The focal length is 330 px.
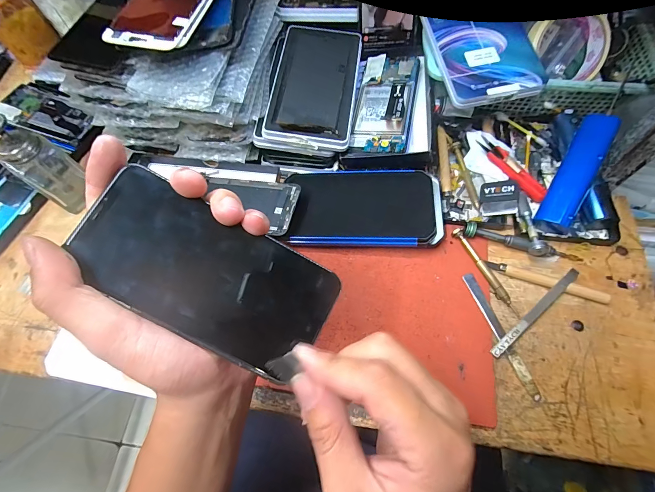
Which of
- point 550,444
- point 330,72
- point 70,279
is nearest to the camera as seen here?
point 70,279

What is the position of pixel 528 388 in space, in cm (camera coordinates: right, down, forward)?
(18.7, 13.3, 30.3)

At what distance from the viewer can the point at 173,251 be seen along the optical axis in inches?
7.00

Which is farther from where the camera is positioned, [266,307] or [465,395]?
[465,395]

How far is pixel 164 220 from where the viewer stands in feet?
0.581

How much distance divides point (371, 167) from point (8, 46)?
581 millimetres

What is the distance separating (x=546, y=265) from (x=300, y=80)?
1.159 feet

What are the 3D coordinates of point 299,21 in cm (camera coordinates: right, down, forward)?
(-3.6, -29.2, 42.2)

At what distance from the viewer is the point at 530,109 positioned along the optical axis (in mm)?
411

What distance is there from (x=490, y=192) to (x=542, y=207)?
0.177 ft

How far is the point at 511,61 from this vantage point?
0.358 meters

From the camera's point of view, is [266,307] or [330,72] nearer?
[266,307]

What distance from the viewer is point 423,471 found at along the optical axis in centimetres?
13.9

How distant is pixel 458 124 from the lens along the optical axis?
15.92 inches

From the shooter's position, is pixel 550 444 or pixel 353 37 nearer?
pixel 550 444

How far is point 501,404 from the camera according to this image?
0.985 feet

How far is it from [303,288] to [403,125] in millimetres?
267

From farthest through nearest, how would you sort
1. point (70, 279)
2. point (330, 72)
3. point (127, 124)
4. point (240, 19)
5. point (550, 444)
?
point (330, 72)
point (127, 124)
point (240, 19)
point (550, 444)
point (70, 279)

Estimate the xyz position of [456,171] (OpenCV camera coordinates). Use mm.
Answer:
(160, -93, 405)

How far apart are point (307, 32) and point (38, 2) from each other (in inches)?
15.81

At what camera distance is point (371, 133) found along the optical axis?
380 millimetres

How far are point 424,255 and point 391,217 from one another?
60mm

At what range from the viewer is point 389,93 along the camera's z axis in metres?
0.394
